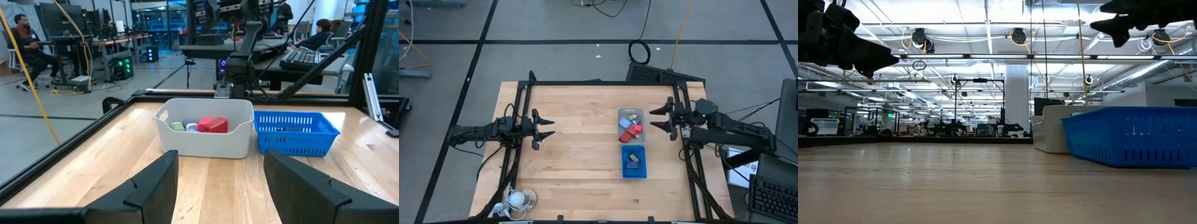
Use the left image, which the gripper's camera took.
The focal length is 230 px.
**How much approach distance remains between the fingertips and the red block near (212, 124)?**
~14.3 inches

